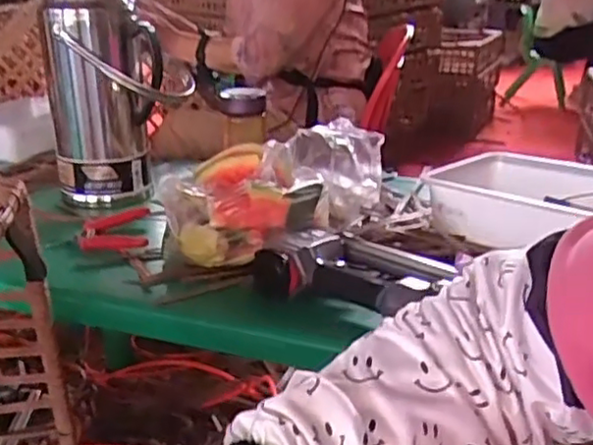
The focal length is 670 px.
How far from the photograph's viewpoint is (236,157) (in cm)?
86.6

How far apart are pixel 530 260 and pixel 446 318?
0.151 feet

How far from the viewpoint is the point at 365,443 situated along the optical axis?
0.914 feet

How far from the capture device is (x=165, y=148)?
1.769 metres

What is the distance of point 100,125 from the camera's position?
1.114 m

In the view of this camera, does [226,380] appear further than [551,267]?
Yes

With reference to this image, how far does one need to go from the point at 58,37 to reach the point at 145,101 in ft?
0.511

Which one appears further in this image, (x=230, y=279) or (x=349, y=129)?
(x=349, y=129)

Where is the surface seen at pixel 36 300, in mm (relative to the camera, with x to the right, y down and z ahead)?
(-299, 89, 747)

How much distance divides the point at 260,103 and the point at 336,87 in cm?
72.1

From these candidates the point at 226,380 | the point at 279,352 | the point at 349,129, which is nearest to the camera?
the point at 279,352

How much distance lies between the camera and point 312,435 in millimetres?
275

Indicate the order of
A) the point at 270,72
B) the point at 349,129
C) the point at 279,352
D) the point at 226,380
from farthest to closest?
the point at 270,72 > the point at 226,380 > the point at 349,129 > the point at 279,352

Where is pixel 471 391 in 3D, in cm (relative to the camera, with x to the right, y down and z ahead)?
(7.9, 7.7, 30.1)

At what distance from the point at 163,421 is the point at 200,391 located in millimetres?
145

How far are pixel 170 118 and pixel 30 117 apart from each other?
0.342 m

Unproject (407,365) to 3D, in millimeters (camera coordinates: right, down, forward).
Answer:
(51, 66, 304)

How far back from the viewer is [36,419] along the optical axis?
0.858 m

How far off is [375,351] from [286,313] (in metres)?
0.438

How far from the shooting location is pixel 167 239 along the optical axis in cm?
86.4

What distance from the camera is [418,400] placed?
11.56 inches

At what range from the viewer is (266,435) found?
0.280 meters

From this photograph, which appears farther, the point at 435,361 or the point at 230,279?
the point at 230,279
